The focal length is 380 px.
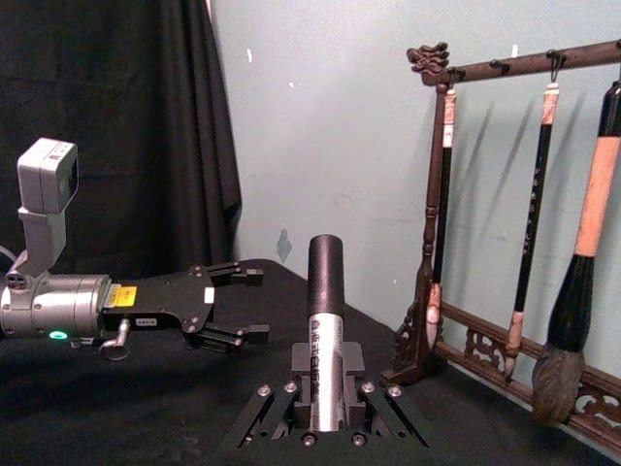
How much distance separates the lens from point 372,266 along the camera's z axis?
593 mm

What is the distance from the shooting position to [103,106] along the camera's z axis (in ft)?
2.78

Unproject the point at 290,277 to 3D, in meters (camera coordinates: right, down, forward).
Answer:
(-0.036, 0.090, 0.782)

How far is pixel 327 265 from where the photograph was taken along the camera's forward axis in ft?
0.56

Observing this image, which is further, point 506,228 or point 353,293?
point 353,293

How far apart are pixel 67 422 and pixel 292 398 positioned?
368mm

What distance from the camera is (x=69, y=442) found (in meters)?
0.36

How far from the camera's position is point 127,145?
35.13 inches

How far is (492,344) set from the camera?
0.36 metres

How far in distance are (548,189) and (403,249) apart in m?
0.21

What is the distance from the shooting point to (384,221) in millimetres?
558

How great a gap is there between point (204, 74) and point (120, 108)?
213mm

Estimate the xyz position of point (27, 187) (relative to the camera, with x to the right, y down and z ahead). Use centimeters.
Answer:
(-18.9, -3.1, 25.4)

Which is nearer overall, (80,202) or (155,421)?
(155,421)

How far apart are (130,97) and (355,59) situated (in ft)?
1.91

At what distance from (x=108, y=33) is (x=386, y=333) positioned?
853 millimetres

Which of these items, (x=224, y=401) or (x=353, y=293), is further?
(x=353, y=293)

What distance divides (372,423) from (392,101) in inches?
18.15

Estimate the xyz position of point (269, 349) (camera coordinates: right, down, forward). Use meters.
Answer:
(-0.052, 0.157, 0.513)

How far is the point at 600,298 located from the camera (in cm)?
32.6

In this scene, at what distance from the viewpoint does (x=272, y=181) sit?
0.84 meters

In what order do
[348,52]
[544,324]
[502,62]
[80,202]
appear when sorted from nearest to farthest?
1. [502,62]
2. [544,324]
3. [348,52]
4. [80,202]

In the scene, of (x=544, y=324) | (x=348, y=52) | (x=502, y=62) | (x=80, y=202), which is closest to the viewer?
(x=502, y=62)
